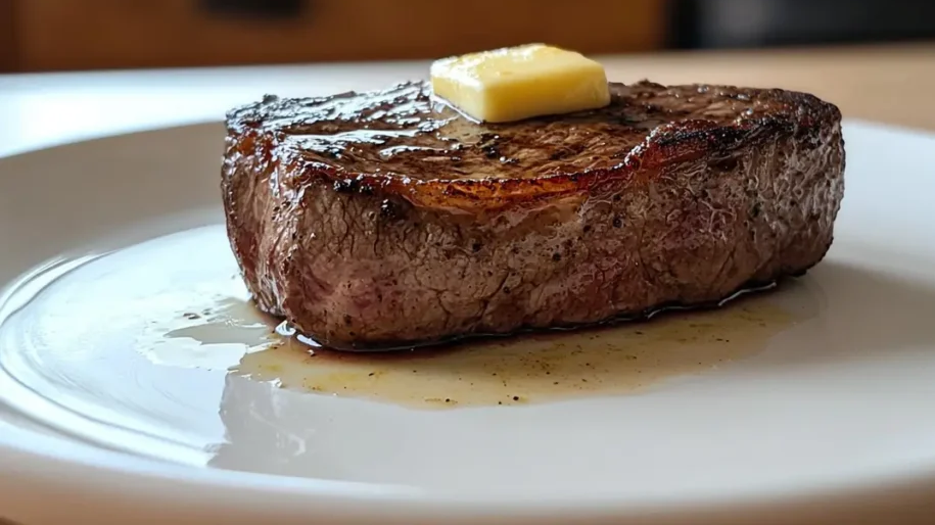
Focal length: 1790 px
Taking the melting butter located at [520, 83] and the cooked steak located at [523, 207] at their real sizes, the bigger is the cooked steak.
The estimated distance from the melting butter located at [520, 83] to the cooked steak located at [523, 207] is 39 mm.
